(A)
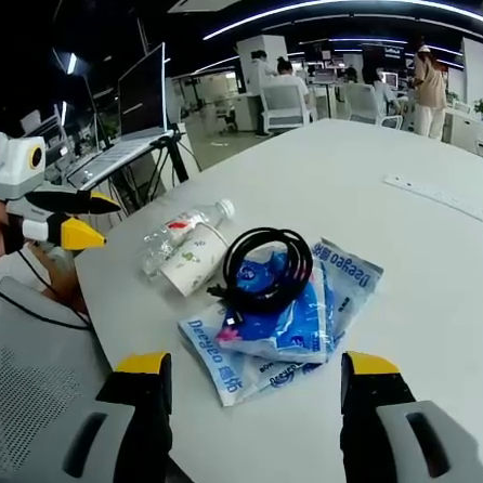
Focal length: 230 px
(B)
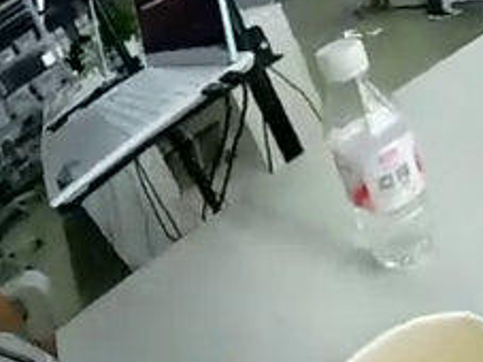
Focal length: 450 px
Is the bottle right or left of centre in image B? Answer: Right
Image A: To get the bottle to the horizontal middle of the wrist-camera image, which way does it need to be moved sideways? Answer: Right
